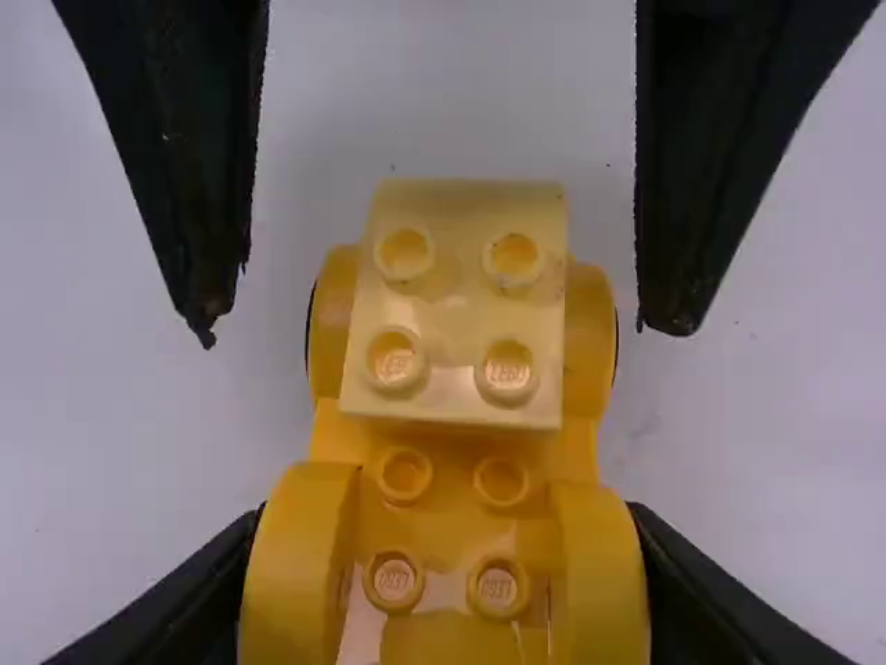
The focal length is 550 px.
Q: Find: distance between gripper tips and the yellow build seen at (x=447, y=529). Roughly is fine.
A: 0.01 m
